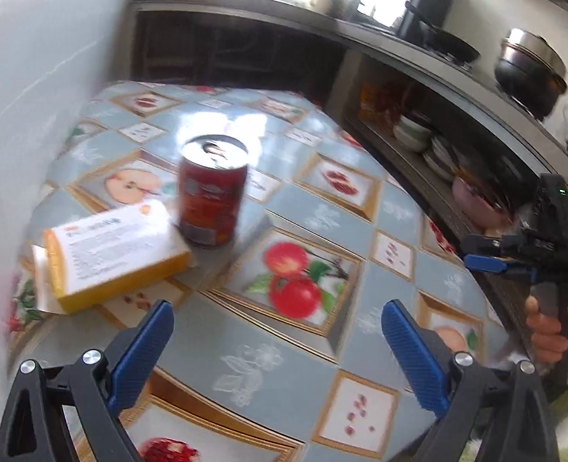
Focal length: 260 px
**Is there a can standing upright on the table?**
Yes, a can is standing upright on the table.

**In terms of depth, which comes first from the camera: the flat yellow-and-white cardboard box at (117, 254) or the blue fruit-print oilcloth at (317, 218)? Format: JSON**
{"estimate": "flat yellow-and-white cardboard box"}

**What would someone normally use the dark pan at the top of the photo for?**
Cooking or frying food

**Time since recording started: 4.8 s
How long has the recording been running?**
The recording has been running for 4.8 seconds.

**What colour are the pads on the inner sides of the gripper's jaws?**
Blue

